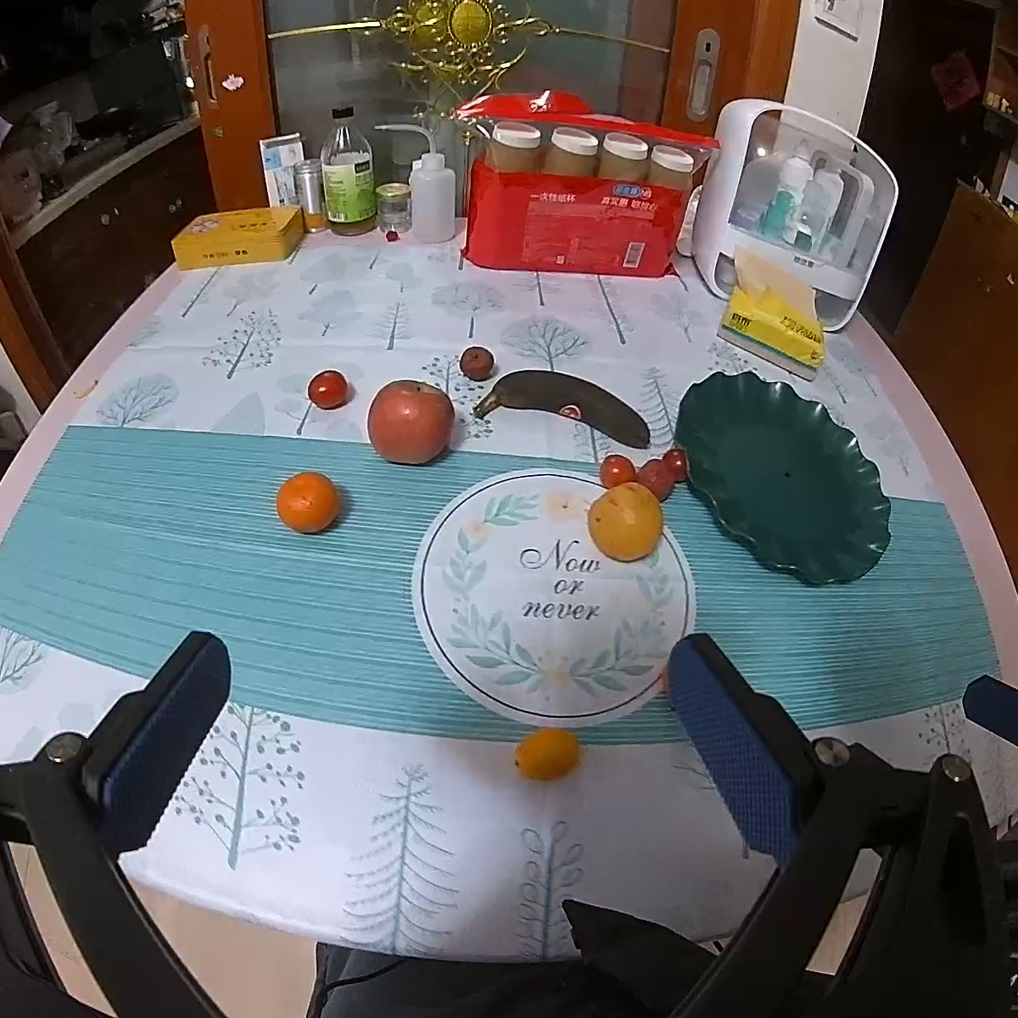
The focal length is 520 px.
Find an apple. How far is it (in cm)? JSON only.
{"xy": [410, 422], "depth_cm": 38.2}
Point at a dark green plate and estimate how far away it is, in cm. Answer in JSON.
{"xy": [786, 479], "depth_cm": 40.3}
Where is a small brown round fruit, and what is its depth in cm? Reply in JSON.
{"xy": [476, 360], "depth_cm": 46.7}
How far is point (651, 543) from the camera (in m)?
0.34
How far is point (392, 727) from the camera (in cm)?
29.0
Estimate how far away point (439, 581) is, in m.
0.35
